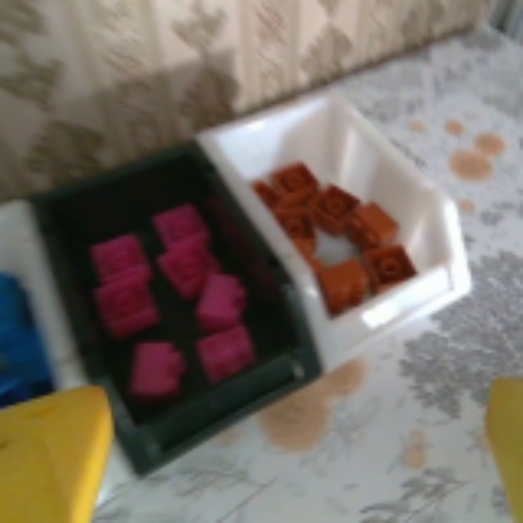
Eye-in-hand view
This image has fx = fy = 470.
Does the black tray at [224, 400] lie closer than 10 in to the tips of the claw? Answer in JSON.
{"estimate": true}
